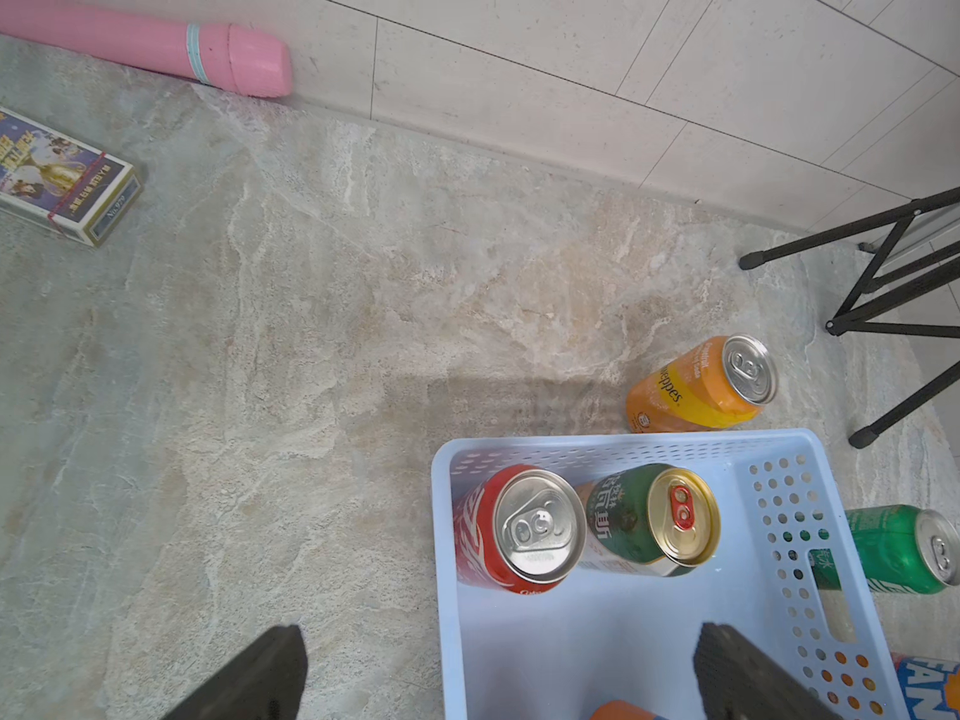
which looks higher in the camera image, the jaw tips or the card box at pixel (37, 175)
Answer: the card box at pixel (37, 175)
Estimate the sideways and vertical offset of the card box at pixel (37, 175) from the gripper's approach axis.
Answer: left: 11.7in / up: 3.4in
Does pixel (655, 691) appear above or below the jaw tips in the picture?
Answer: below
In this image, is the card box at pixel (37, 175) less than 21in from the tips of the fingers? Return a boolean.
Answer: true
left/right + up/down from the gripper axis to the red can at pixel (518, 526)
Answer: right: 0.3in / down: 2.5in
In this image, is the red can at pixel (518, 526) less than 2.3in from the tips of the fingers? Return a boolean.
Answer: false
